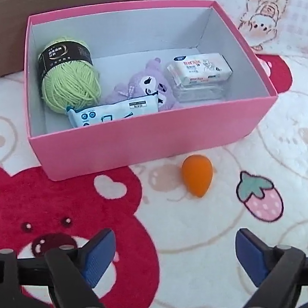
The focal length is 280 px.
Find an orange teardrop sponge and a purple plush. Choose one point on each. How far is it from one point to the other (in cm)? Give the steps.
Orange teardrop sponge: pixel (196, 176), depth ≈ 34.3 cm
Purple plush: pixel (149, 83), depth ≈ 37.0 cm
Gap across the image ≈ 13.9 cm
Depth gap = 37.0 - 34.3 = 2.7 cm
Distance = √(gap across the image² + depth gap²) = √(13.9² + 2.7²) = 14.2 cm
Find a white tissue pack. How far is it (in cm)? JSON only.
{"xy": [200, 69], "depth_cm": 38.0}
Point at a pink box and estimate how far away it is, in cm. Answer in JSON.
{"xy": [155, 147], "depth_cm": 33.6}
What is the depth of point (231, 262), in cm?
32.4
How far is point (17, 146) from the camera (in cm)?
33.5
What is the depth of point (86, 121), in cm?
31.9
